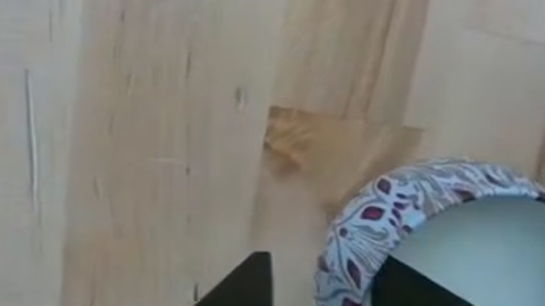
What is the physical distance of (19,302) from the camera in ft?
0.39

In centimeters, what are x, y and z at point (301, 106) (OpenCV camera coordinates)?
(0.7, -1.1, 12.1)

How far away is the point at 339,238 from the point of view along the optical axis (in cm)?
10.3

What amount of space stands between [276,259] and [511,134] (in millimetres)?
69

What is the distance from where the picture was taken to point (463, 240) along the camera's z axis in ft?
0.34

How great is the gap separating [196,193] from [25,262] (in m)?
0.04

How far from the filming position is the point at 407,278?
9.0cm

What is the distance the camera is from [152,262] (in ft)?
0.40

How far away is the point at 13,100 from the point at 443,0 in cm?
10.0

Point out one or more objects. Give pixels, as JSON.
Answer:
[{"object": "patterned white cup", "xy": [465, 292]}]

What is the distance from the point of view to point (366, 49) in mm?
122

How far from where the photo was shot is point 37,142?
0.11m

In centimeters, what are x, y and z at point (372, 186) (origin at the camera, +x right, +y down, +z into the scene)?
(2.1, 0.7, 10.8)

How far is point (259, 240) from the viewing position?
0.410 ft

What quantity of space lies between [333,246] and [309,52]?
1.79 inches
